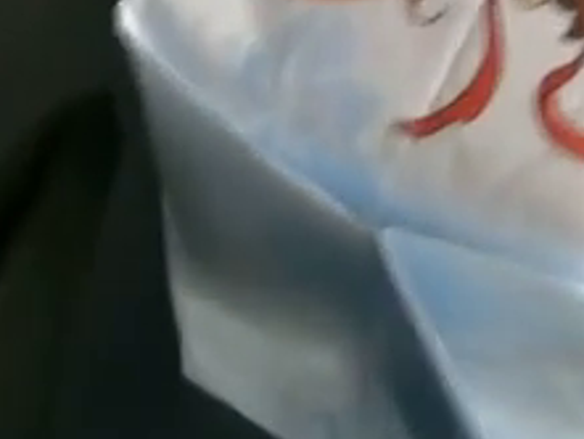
farther from lens, the spot at (x=582, y=144) or the spot at (x=64, y=249): The spot at (x=64, y=249)
the spot at (x=228, y=318) depth from viewpoint: 115 mm
the spot at (x=352, y=48) depth estimate: 93 mm
